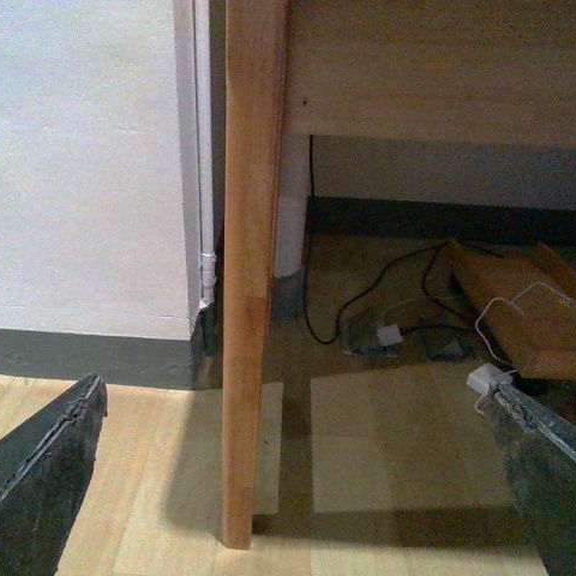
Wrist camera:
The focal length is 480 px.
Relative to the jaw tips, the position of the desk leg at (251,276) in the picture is higher.
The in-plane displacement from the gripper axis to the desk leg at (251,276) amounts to 10mm left and 124mm down.
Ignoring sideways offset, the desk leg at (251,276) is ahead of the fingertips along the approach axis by 289mm.
